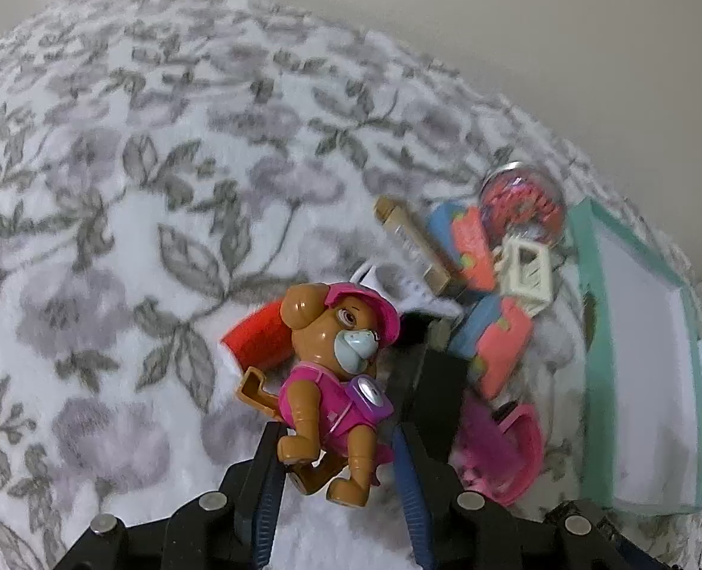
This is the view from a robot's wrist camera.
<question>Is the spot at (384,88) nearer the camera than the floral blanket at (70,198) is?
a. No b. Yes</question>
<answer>a</answer>
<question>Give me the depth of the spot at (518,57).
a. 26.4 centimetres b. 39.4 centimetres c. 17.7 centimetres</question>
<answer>b</answer>
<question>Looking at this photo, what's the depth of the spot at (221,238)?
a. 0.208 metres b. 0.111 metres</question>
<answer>a</answer>
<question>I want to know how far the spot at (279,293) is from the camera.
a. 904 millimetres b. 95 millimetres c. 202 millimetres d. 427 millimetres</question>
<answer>c</answer>
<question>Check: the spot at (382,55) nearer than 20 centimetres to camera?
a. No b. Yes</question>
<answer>a</answer>
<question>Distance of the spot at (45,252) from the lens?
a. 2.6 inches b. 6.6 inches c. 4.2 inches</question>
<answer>b</answer>
